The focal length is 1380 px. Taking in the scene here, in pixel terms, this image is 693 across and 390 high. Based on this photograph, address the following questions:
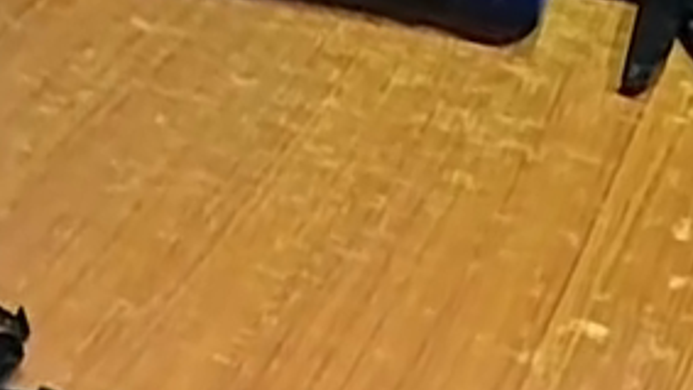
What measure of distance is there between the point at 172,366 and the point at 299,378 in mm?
47

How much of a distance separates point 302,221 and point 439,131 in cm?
8.5

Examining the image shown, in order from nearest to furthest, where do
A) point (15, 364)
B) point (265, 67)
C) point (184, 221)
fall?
point (15, 364) → point (184, 221) → point (265, 67)

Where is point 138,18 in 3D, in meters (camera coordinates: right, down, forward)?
(-0.100, -0.084, 0.664)

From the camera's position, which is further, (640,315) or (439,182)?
(439,182)

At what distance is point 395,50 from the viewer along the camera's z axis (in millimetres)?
655

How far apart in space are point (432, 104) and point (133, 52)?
14.1cm

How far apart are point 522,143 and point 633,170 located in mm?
49

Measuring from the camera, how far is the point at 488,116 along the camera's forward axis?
62.5cm

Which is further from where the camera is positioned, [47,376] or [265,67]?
[265,67]

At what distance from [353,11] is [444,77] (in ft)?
0.211

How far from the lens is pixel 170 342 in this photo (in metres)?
0.517

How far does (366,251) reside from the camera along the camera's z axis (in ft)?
1.837

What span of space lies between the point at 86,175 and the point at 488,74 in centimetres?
19.3

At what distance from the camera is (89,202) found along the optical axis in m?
0.568

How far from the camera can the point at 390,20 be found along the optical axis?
2.208ft

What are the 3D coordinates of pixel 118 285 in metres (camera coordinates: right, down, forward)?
(-0.088, 0.035, 0.535)

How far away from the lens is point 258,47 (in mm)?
650

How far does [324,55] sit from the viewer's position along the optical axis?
64.9 cm

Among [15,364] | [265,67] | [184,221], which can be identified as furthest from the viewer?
[265,67]

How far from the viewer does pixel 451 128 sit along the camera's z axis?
2.025 ft

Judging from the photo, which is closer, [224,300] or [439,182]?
[224,300]

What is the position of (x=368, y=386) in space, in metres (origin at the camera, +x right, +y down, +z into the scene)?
(0.008, 0.070, 0.504)
